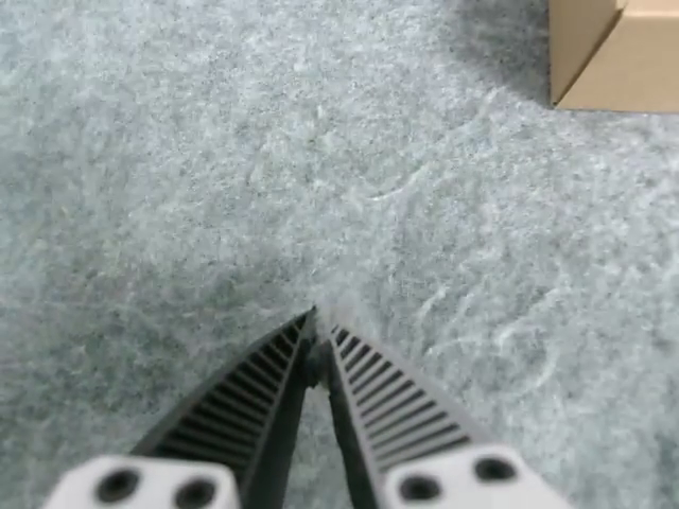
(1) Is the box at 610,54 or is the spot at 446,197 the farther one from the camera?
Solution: The spot at 446,197.
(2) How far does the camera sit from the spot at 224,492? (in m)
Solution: Approximately 0.070 m.
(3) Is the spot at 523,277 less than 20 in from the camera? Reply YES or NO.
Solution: YES.
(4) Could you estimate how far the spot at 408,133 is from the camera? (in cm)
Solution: Approximately 17.6 cm.
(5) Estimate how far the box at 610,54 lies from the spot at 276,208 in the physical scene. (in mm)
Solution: Approximately 116 mm.
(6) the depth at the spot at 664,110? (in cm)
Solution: Approximately 16.8 cm.
